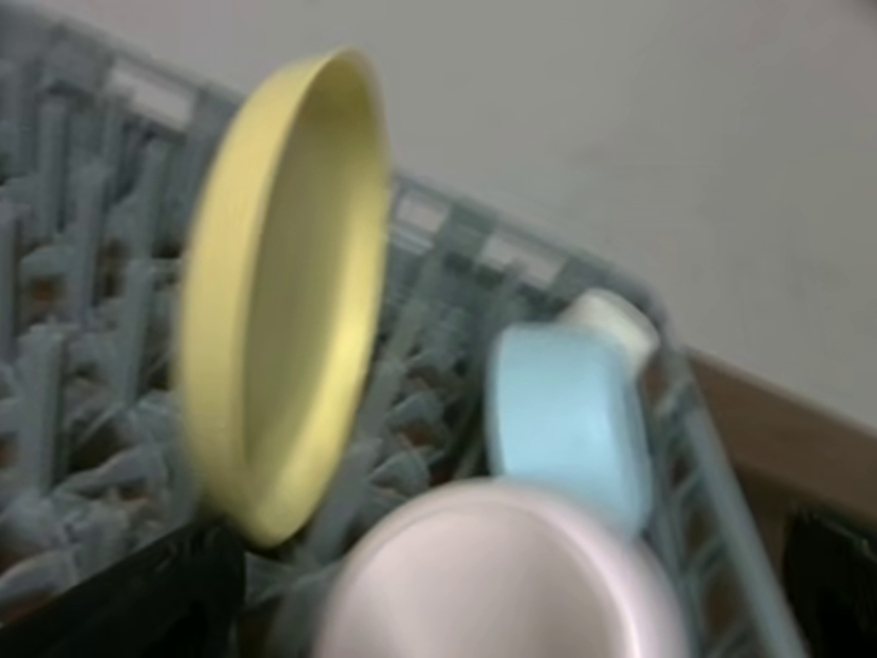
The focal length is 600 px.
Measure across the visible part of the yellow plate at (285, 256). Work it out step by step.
True size ≈ 15.0 cm
Edge pixels: (250, 539), (310, 62)
Size in the image = √((310 - 250)² + (539 - 62)²) = 481 px
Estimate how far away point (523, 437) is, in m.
0.239
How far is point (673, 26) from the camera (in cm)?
51.7
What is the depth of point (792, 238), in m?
0.602
